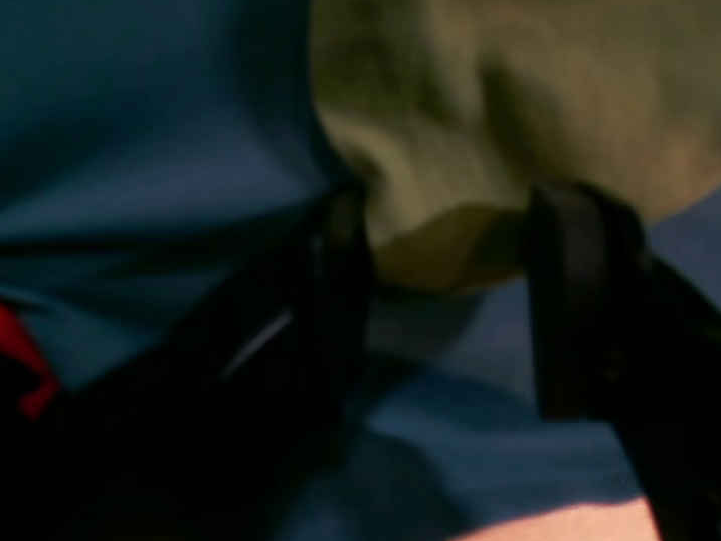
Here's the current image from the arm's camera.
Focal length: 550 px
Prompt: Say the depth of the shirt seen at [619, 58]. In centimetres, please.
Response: 10.4cm

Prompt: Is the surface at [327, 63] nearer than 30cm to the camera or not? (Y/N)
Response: Y

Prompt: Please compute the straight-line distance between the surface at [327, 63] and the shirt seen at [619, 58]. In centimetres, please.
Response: 5.9cm

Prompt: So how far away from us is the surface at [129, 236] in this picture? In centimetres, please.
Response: 12.4cm

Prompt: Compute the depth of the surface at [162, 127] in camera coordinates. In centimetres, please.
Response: 11.8cm

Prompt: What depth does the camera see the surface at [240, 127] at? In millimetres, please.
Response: 119mm

